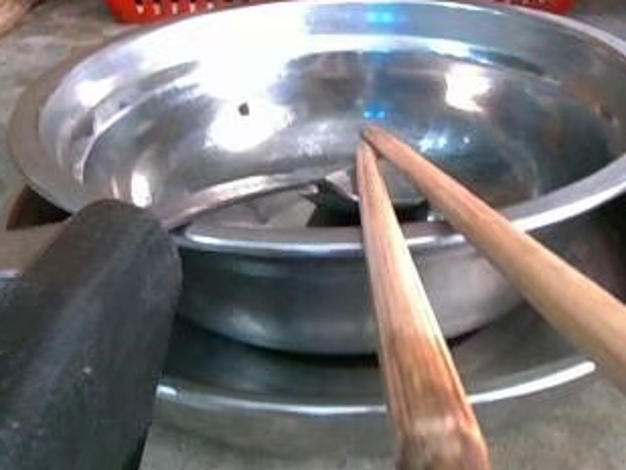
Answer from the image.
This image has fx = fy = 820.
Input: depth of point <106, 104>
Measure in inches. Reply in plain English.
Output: The distance from the camera to point <106, 104> is 8.8 inches.
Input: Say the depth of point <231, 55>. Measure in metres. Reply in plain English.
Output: Seen from the camera, point <231, 55> lies at a depth of 0.253 metres.
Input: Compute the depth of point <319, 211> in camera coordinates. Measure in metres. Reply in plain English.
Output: The camera is separated from point <319, 211> by 0.192 metres.
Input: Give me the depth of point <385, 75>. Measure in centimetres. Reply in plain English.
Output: The camera is separated from point <385, 75> by 25.8 centimetres.
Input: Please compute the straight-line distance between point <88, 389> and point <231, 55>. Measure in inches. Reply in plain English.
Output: Point <88, 389> and point <231, 55> are 7.6 inches apart.
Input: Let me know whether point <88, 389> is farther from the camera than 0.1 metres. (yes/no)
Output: No.
